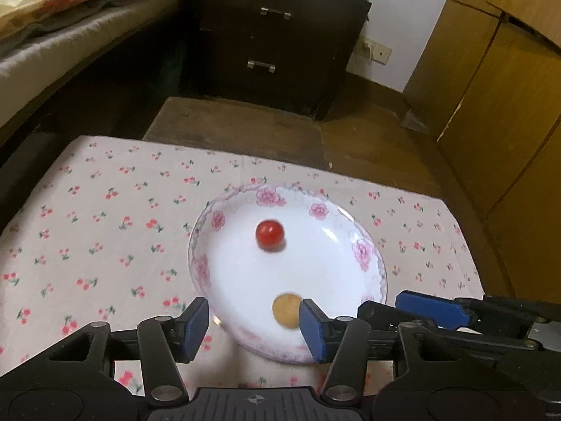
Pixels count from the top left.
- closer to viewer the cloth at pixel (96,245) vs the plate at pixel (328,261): the cloth
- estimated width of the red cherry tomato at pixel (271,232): 3 centimeters
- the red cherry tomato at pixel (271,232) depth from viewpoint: 28 centimeters
